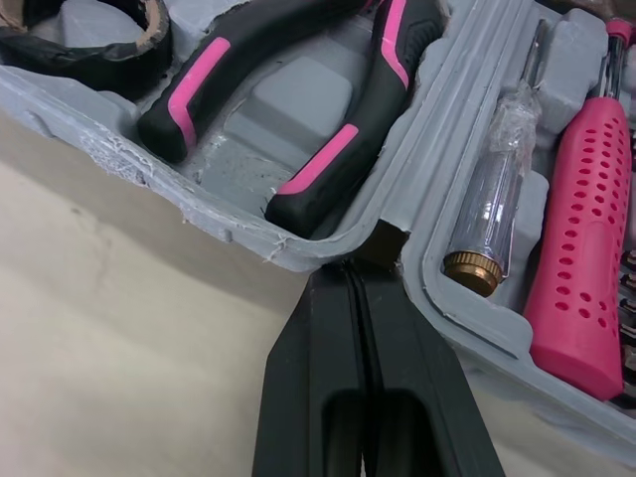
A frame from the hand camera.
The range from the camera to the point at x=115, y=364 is 9.1cm.
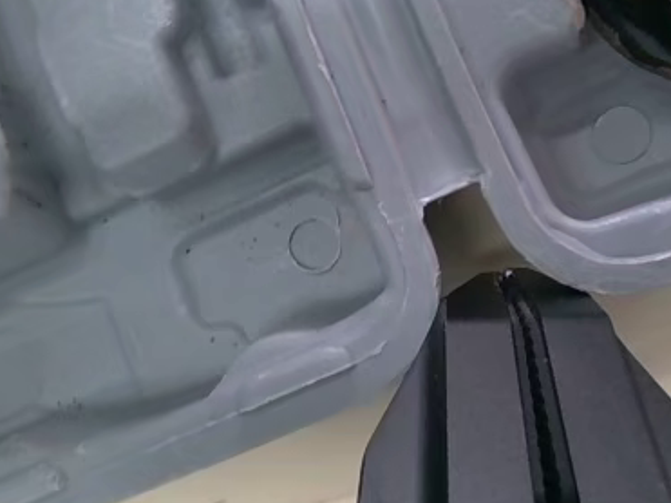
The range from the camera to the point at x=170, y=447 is 9.4cm.
